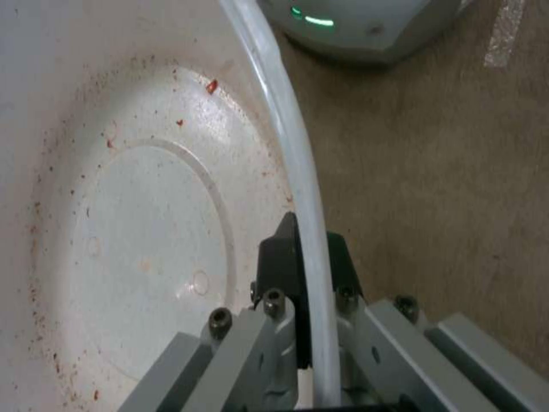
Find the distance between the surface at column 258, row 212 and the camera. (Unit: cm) 17.8
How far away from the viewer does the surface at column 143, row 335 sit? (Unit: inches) 7.7
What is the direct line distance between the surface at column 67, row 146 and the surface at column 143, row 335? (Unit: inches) 4.5
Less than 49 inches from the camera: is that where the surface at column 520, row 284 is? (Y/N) Y.
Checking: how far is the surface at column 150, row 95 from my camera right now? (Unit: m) 0.190
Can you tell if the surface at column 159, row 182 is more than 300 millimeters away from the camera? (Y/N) N.
